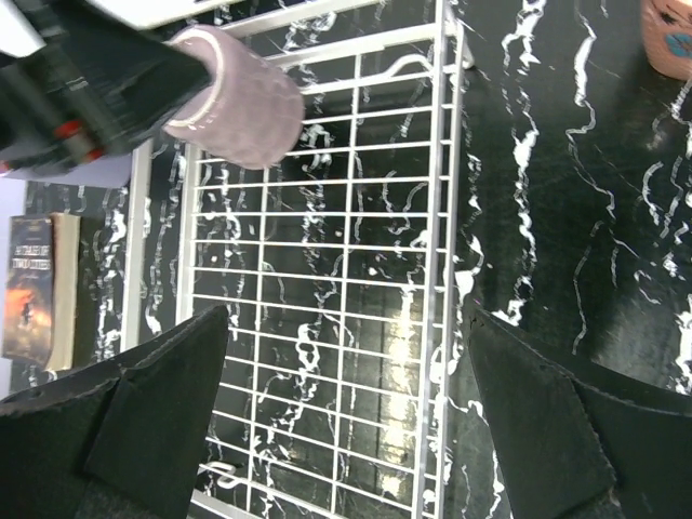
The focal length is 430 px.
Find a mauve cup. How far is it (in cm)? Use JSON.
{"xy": [243, 119], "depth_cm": 30.8}
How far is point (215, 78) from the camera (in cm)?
28.7
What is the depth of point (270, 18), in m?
0.30
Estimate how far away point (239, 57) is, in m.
0.29
